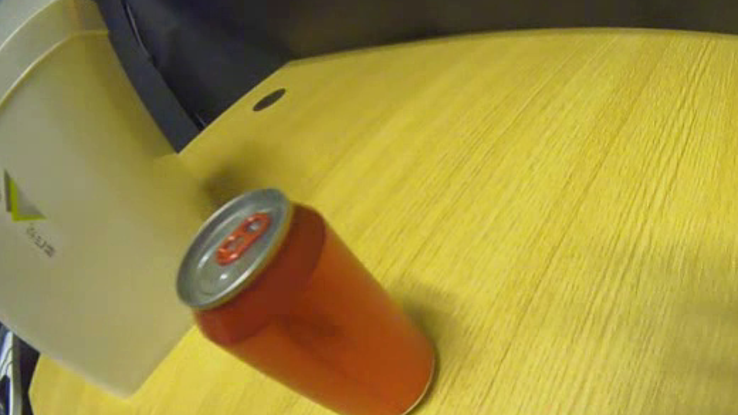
what's the real distance the surface at (649, 384) to the red pop can @ (308, 310)
around 129mm
When you look at this photo, can you tell me which of the two, the surface at (649, 384) or the surface at (457, 256), is positioned farther away from the camera that took it?
the surface at (457, 256)
i need the depth for the red pop can @ (308, 310)
around 142mm
Determine the distance from the surface at (467, 182) to the surface at (354, 111).
around 200mm
Work out how far the surface at (706, 223) is from the camera's viewpoint.
around 171mm
Which is farther out, the surface at (467, 182) or the surface at (260, 84)?
the surface at (260, 84)
